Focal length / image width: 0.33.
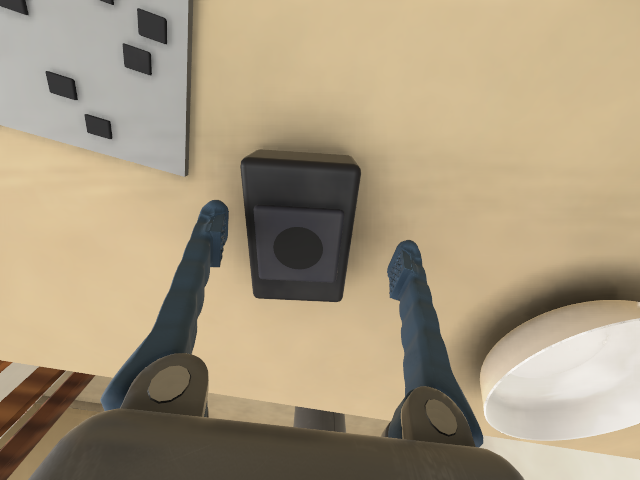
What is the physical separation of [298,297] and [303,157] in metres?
0.114

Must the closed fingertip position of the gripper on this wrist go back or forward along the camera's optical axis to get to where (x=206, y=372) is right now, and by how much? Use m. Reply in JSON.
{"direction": "back", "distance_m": 0.113}

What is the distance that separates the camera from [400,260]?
157mm

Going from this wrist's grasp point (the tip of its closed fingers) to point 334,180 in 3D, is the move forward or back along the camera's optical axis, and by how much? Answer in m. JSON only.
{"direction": "back", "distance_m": 0.026}

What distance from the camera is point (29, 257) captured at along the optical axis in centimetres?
23.2

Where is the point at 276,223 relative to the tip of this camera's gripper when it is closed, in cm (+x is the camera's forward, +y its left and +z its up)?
(-1.9, 2.5, 1.0)

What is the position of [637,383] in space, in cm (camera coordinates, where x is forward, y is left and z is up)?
(28.4, -39.1, -17.7)

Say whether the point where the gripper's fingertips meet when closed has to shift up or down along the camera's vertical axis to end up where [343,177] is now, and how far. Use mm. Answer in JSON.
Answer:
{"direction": "up", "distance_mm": 40}

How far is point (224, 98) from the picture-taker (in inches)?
6.56

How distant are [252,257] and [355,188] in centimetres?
9.4

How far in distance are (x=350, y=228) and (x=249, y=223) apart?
73mm

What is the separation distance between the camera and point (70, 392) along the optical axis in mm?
588

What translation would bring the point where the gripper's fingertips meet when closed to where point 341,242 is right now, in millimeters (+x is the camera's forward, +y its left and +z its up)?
(-4, -21, -3)

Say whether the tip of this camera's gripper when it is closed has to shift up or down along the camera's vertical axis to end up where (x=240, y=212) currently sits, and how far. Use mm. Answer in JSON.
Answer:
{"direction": "up", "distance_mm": 24}

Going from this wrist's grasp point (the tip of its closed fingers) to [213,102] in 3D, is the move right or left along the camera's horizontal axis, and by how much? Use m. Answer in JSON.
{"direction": "left", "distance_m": 0.073}

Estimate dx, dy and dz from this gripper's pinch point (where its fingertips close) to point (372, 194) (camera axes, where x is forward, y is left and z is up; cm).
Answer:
(2.5, -5.1, 3.9)

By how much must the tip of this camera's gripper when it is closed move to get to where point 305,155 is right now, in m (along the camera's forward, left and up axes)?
(-0.011, 0.005, 0.060)

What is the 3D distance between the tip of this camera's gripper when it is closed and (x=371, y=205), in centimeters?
6.6

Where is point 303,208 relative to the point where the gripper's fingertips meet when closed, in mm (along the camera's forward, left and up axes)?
(-22, 6, 20)

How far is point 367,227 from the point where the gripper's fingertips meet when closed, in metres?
0.065
